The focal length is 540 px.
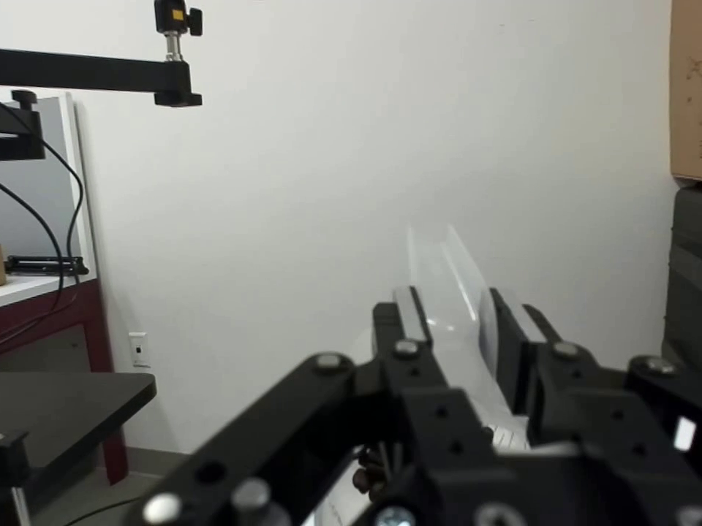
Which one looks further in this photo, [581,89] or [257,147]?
[257,147]

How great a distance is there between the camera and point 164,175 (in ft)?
4.957

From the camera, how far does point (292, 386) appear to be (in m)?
0.111

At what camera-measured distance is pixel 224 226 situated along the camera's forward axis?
4.919 feet

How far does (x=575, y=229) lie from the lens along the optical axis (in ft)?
4.112

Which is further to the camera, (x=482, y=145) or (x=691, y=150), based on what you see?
(x=482, y=145)

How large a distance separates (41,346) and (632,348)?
1.630 m

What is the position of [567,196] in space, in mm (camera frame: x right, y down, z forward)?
(502, -153, 1243)

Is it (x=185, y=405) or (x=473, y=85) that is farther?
(x=185, y=405)

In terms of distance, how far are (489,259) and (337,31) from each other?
2.189ft

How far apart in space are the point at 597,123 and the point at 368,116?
52.3cm

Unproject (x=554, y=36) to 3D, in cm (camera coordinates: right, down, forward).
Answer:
(44.4, -49.5, 117.0)

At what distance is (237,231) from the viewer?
4.900 ft

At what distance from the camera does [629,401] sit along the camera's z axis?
10.1 cm

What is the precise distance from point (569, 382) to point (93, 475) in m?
2.083

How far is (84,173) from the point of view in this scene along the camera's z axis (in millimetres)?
1579

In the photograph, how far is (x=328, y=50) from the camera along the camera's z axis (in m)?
1.307
